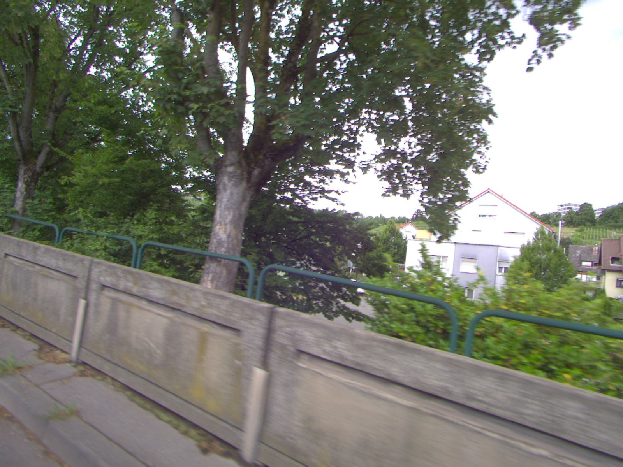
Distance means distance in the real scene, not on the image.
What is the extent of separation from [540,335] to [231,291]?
469 centimetres

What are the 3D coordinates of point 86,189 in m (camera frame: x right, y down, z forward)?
(-4.92, -0.93, 8.80)

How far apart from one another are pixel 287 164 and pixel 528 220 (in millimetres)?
34519

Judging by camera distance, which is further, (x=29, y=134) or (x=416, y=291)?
(x=29, y=134)

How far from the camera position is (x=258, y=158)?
7234mm

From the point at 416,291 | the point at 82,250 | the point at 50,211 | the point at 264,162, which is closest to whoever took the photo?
the point at 416,291

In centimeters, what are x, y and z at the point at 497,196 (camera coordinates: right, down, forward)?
(1834, -350, 3694)

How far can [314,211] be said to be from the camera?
33.4 ft

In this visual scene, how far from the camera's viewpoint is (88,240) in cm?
996

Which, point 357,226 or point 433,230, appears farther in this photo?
point 357,226

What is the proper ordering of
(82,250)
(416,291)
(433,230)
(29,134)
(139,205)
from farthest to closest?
1. (29,134)
2. (139,205)
3. (82,250)
4. (433,230)
5. (416,291)

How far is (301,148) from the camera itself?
22.7 feet

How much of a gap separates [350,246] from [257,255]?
282 centimetres

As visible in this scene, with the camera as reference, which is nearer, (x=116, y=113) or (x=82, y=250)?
(x=82, y=250)

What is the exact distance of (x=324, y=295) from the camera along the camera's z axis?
33.4 ft

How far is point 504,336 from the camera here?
4.62m

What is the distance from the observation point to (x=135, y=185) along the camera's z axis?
9.09m

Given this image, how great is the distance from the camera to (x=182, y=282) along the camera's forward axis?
10733 millimetres

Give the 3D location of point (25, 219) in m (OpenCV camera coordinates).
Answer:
(-7.21, -0.32, 10.20)

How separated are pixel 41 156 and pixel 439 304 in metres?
11.5

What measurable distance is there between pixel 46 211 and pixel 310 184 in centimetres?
748

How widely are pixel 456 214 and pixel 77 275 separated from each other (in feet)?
17.4

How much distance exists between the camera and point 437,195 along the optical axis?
573cm
